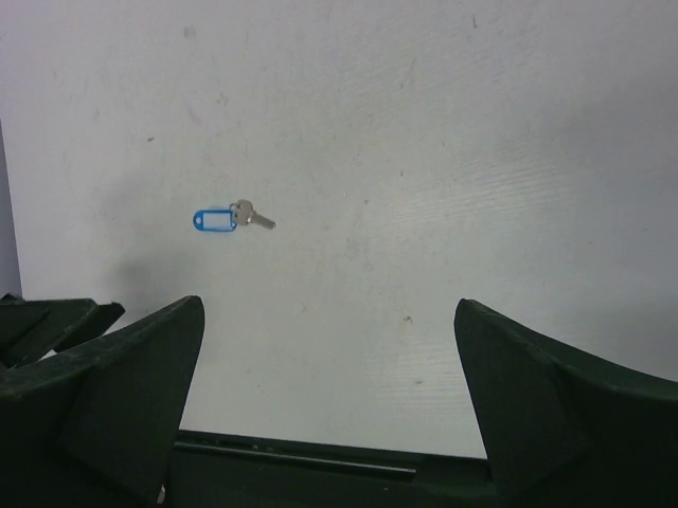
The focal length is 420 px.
From the wrist camera view, is the blue tag on the gripper's left side?
Answer:
yes
Q: lateral offset of the silver key from the end effector's fingertips. I need it in mm.
Answer:
left by 86 mm
Question for the scene: gripper goes 400 mm ahead in its facing direction — is the silver key still beyond it?
Answer:
no
How much does the wrist need to advance for the fingertips to be even with the blue tag in mm?
Answer:
around 219 mm
